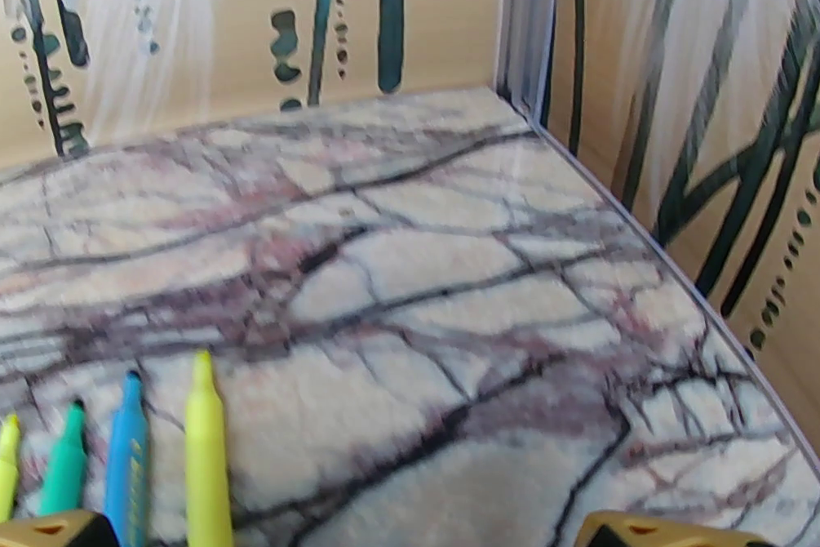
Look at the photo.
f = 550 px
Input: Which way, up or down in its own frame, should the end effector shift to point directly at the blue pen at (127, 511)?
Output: Down.
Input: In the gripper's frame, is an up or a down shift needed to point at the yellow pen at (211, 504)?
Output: Down.
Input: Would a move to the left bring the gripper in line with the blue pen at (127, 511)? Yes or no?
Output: Yes.
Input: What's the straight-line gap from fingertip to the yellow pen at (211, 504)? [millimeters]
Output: About 100 millimeters.
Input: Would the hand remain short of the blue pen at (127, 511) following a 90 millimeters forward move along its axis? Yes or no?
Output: No.
